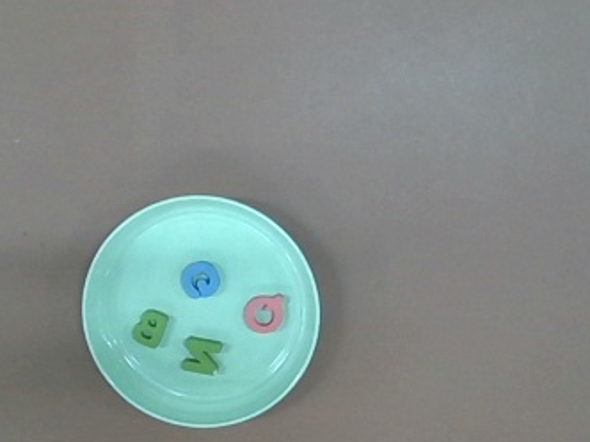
**Estimate the camera's range to the spot at pixel (196,405).**
0.587 meters

**Estimate the real-world distance between the spot at pixel (215,173) and the spot at pixel (382,91).**
0.154 meters

**Find the depth of the spot at pixel (290,64).**
0.574 meters

**What depth does the camera see the spot at pixel (215,173) at?**
0.583 meters

